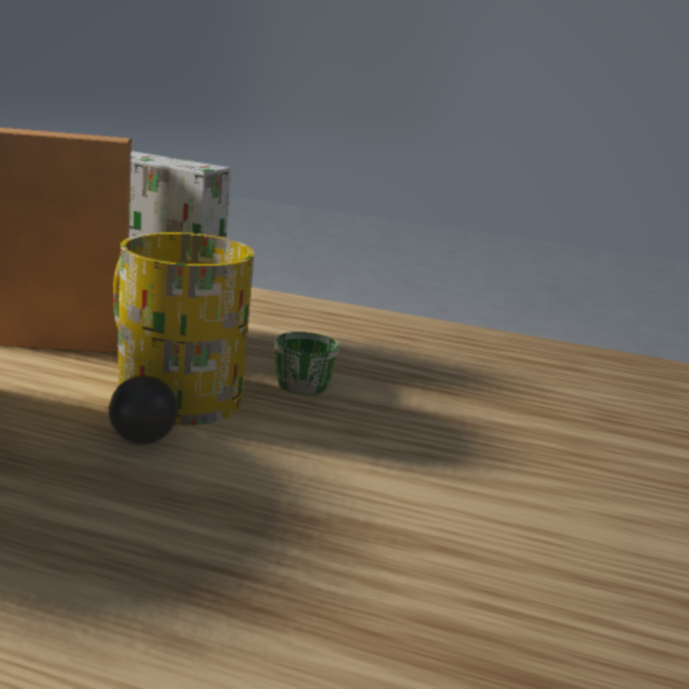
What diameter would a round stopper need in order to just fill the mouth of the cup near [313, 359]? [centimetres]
5
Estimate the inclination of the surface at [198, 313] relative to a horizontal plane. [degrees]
90
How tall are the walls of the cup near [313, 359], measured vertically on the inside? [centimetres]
3
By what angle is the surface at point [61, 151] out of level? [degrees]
90
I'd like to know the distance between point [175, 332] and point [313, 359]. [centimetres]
12
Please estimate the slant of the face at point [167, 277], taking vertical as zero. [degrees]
0
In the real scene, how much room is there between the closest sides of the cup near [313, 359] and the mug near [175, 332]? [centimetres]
3
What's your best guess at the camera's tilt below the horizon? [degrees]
20
